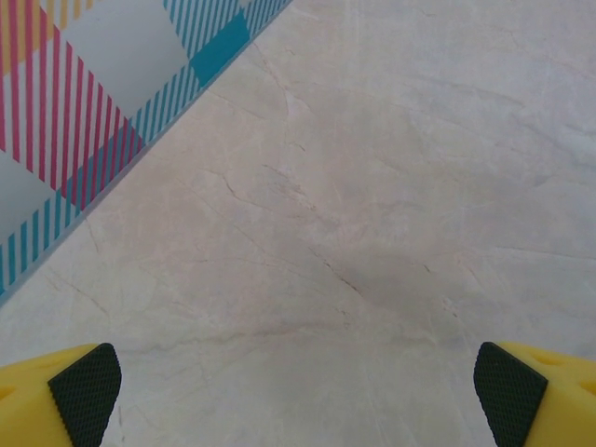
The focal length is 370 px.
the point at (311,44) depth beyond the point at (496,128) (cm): 8
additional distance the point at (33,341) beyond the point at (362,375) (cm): 4
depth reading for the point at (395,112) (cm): 26
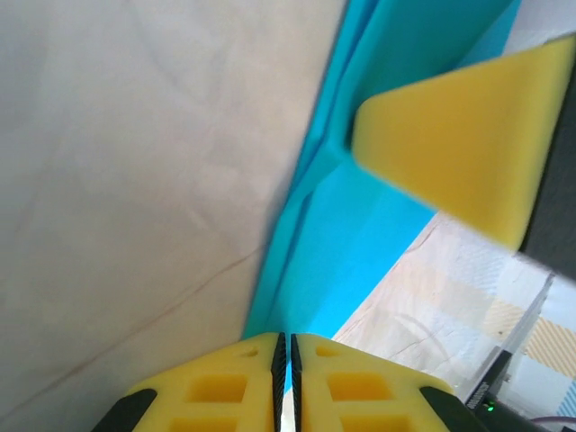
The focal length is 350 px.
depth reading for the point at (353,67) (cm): 8
